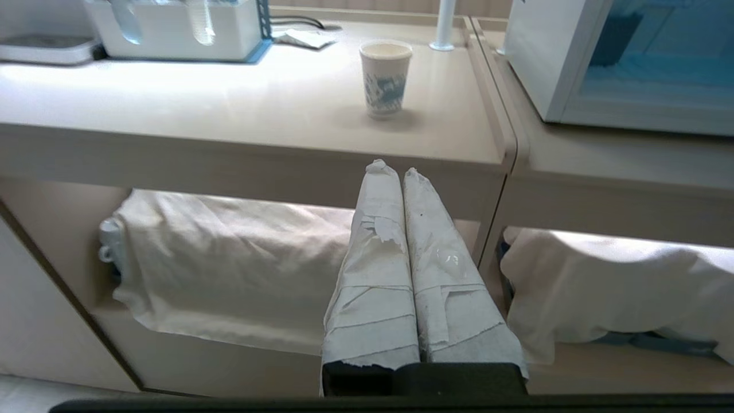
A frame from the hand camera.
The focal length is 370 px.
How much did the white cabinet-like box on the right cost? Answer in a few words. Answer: Can't tell from the photo.
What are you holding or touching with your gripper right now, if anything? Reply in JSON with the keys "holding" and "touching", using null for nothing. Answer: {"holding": null, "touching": null}
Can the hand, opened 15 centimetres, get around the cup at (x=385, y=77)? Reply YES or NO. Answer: YES
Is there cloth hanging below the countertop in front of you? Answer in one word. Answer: Yes
